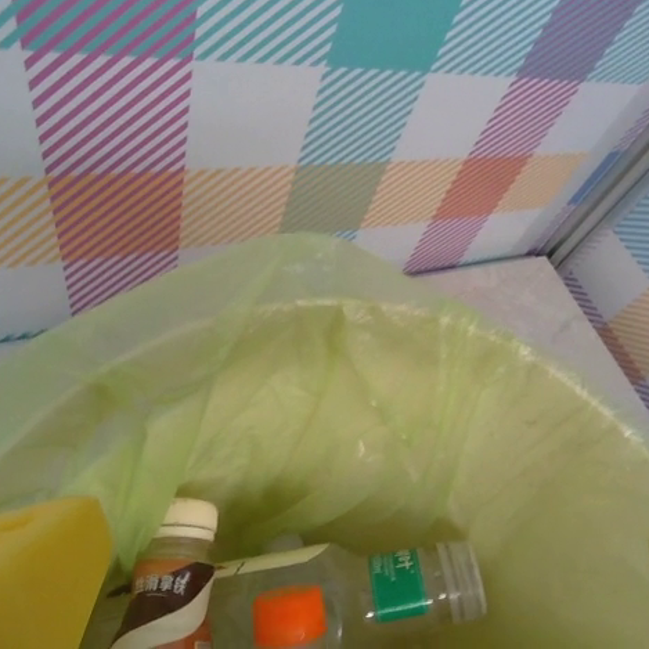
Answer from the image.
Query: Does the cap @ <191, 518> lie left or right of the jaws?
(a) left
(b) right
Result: (a) left
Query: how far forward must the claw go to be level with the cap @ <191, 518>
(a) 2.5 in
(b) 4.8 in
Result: (b) 4.8 in
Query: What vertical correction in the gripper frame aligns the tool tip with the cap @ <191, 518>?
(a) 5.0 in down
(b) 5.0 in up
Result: (a) 5.0 in down
